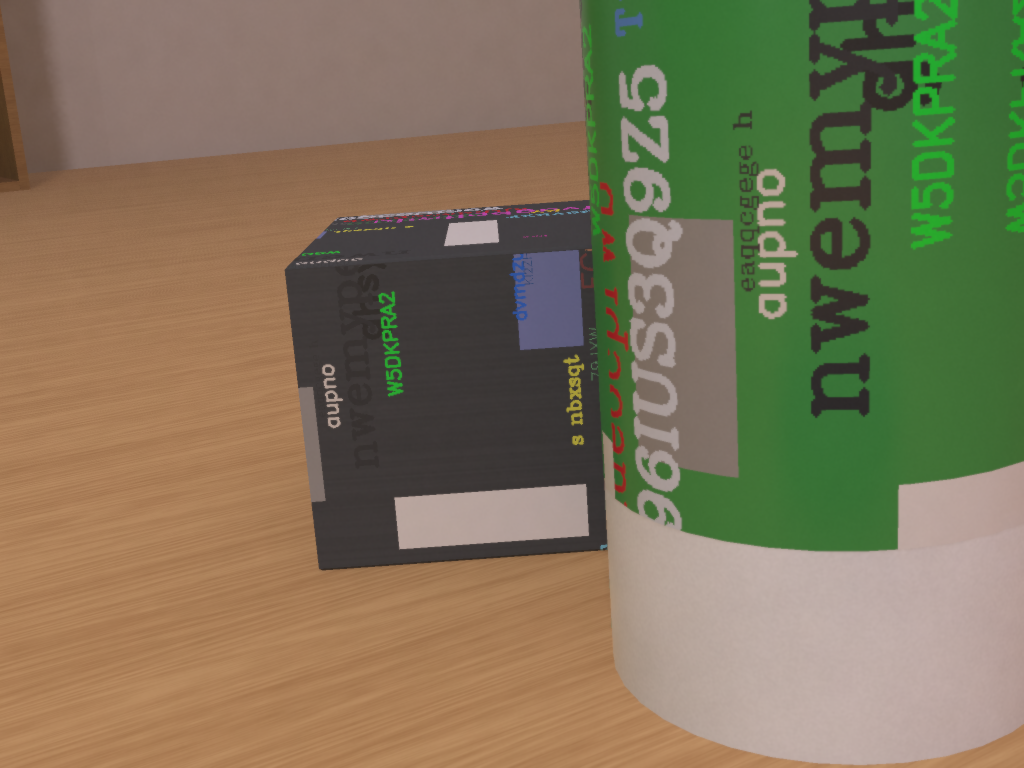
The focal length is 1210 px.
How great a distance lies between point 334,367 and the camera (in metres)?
0.298

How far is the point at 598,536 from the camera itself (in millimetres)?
311

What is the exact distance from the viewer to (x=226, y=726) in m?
0.239

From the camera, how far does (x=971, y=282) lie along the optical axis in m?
0.192

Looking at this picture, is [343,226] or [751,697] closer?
[751,697]

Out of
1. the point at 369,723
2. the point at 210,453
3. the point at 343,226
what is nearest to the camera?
the point at 369,723

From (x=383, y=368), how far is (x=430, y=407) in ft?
0.050

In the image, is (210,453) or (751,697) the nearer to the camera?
(751,697)

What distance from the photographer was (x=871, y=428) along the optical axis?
0.196m

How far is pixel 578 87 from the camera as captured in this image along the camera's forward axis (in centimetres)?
286.7

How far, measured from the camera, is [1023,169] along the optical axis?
0.191 meters

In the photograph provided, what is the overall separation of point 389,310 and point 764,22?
5.34 inches

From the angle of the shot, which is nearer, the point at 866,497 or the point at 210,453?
the point at 866,497

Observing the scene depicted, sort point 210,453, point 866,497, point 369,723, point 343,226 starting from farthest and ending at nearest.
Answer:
point 210,453 > point 343,226 > point 369,723 > point 866,497

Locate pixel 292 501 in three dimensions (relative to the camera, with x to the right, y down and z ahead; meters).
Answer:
(-0.066, 0.036, 0.366)

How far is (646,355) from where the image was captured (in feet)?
0.699

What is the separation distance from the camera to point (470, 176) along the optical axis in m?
1.511

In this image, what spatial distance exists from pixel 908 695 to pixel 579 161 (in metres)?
1.468

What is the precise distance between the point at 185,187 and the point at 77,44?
2.687 ft

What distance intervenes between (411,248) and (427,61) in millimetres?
2449

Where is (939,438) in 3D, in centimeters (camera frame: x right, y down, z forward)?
(7.0, 0.9, 19.7)

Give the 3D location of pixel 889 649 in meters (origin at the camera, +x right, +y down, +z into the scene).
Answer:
(0.064, 0.045, 0.205)

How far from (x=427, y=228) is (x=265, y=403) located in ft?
0.538
